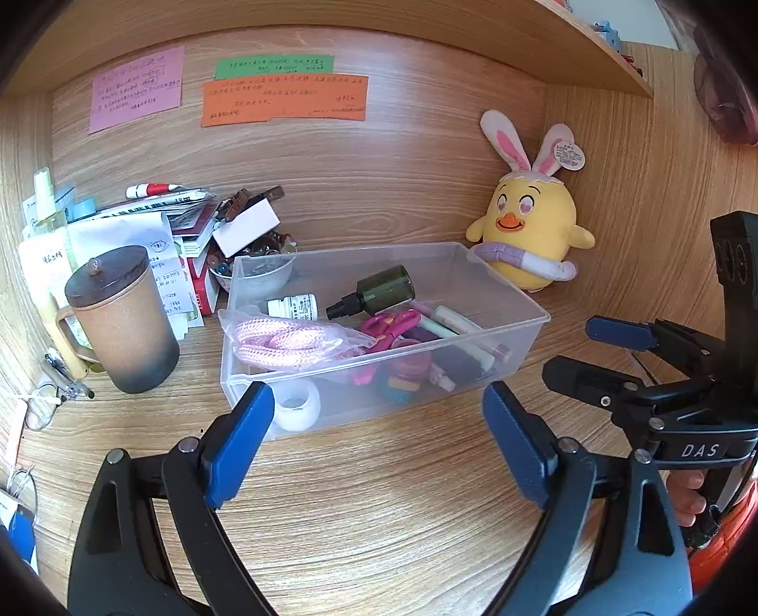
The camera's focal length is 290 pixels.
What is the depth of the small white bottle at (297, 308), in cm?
29.6
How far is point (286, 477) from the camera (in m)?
0.169
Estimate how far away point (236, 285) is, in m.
0.220
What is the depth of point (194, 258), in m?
0.252
